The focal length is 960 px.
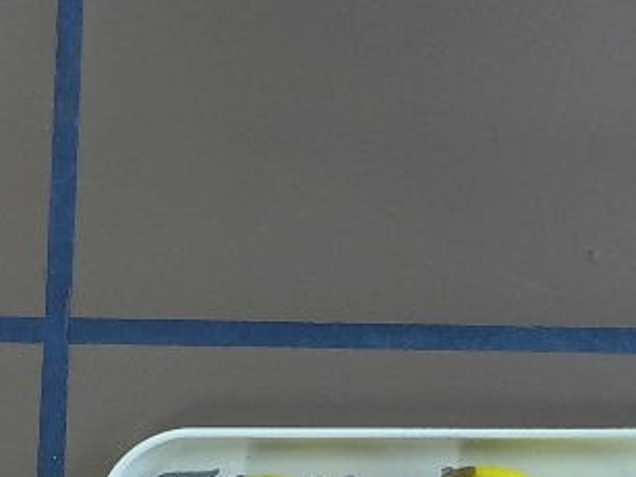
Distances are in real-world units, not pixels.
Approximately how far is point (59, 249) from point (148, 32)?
0.09m

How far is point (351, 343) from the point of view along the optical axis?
372mm

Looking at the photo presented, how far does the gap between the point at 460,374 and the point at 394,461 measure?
4.2 cm

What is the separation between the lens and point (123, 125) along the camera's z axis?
0.37m

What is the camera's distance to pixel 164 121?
1.225ft

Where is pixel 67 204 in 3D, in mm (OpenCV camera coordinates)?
(-96, -13, 370)

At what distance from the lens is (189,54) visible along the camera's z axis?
375mm

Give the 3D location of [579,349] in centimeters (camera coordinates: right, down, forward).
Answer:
(10.2, 4.3, 37.6)

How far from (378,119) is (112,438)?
159mm

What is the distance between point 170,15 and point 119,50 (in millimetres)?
24

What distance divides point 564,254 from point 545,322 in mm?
28

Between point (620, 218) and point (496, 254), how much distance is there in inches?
2.03

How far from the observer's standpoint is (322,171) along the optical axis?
14.78 inches

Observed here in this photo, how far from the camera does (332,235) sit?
374 mm

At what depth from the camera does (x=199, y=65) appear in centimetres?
37.5

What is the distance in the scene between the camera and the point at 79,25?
0.37 meters

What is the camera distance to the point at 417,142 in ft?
1.24

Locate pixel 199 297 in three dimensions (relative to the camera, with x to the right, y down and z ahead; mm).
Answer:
(-45, 23, 370)
